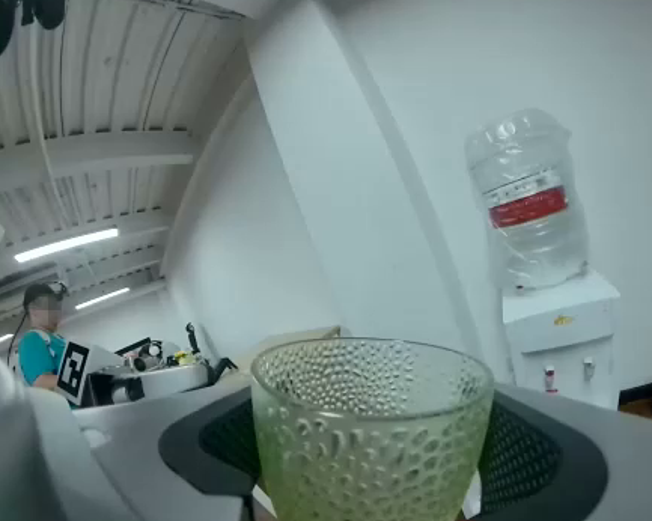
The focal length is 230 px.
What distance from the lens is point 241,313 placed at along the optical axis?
8.232 feet

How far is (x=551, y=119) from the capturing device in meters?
0.32

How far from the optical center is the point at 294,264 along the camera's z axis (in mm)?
1699

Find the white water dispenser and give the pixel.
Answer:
(559, 332)

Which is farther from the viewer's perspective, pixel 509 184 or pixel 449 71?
pixel 449 71

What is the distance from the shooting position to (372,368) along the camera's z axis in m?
0.10

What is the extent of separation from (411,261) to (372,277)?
0.20 meters

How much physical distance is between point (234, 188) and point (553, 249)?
2.27m

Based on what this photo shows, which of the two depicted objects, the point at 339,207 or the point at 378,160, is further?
the point at 339,207

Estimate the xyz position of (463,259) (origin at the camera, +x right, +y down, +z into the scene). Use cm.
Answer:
(57.8, -0.9, 84.9)

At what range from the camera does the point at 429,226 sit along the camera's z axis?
80.8cm

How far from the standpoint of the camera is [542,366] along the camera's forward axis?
385 mm

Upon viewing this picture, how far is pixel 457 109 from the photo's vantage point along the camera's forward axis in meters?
0.74

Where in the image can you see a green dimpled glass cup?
(368, 464)

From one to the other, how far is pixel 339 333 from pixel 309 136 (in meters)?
1.20

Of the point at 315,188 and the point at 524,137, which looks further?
the point at 315,188

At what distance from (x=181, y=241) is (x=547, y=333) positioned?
4.20m

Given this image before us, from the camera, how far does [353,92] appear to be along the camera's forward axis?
0.81 meters

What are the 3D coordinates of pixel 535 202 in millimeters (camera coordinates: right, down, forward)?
(467, -144, 375)
